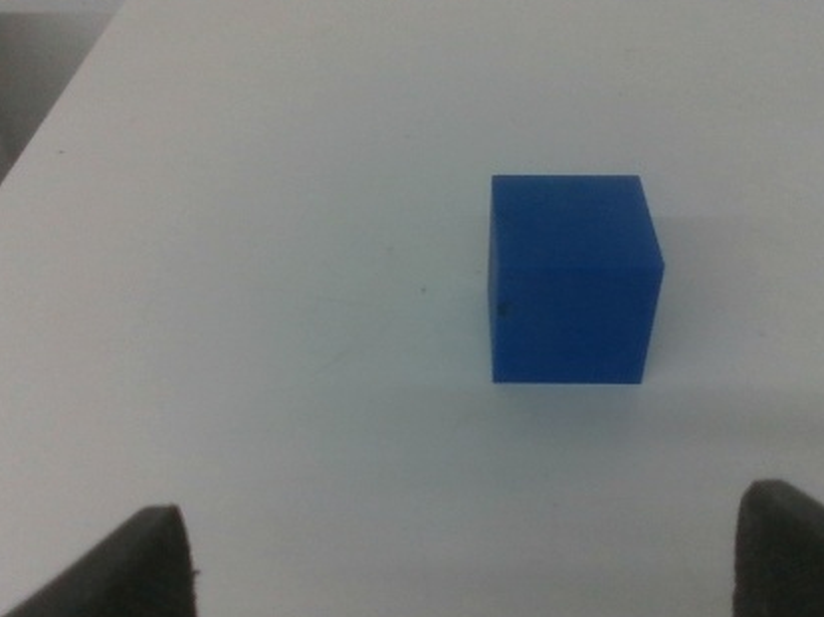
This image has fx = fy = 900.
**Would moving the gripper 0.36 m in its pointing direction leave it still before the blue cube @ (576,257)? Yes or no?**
No.

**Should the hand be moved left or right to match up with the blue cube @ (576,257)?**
Right.

